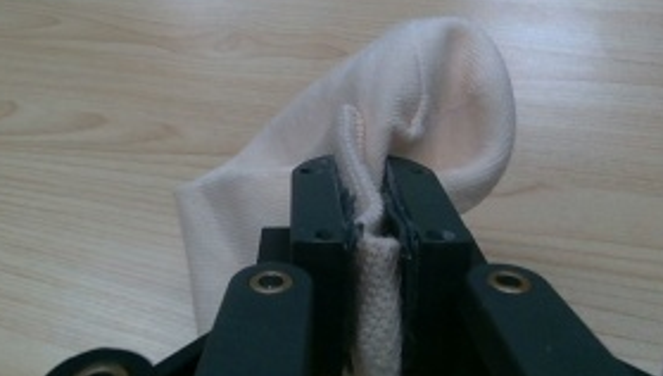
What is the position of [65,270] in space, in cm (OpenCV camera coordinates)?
(-9.5, 2.9, 18.3)

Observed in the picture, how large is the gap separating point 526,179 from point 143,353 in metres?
0.14

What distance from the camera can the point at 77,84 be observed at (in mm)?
242

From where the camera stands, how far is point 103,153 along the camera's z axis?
0.21 m

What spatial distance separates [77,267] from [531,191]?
0.533ft

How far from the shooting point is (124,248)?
0.608 ft

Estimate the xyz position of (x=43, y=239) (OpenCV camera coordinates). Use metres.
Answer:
(-0.108, 0.019, 0.192)

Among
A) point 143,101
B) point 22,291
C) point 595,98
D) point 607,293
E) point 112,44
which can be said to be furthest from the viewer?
point 112,44

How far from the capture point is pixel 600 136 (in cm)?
19.2

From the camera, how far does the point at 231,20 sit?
0.26 m

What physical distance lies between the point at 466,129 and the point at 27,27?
0.877ft

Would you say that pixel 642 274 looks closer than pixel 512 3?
Yes

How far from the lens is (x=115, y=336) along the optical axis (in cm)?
16.7

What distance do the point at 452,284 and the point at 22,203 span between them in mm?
191

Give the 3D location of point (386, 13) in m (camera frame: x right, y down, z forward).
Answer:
(0.026, -0.084, 0.247)

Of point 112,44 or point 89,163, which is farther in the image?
point 112,44

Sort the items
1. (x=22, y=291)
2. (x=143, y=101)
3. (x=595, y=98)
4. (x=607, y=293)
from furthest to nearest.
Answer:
1. (x=143, y=101)
2. (x=595, y=98)
3. (x=22, y=291)
4. (x=607, y=293)

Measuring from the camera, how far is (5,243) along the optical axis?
19.2cm

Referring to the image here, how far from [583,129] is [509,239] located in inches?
2.25

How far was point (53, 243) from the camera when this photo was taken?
0.19 meters

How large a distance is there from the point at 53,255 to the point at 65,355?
40mm

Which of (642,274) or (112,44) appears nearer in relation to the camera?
(642,274)

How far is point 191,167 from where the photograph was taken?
204 millimetres
